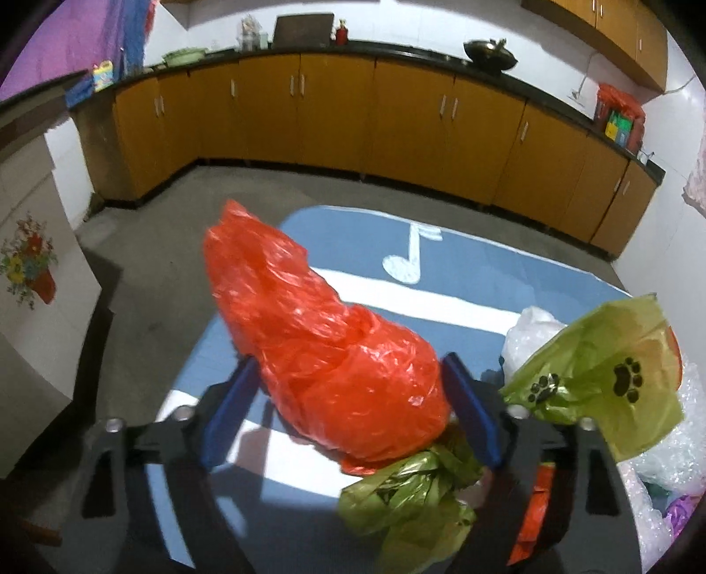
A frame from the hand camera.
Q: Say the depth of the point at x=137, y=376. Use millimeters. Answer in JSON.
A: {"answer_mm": 592}
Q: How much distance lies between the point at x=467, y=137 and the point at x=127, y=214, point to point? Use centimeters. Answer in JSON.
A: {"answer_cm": 189.8}
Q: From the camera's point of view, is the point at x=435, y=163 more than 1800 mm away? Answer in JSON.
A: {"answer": false}
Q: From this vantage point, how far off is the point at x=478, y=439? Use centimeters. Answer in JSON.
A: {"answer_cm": 7.0}
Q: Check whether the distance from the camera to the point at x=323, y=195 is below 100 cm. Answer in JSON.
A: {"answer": false}
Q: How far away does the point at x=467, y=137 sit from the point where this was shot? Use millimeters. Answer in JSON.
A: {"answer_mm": 1096}
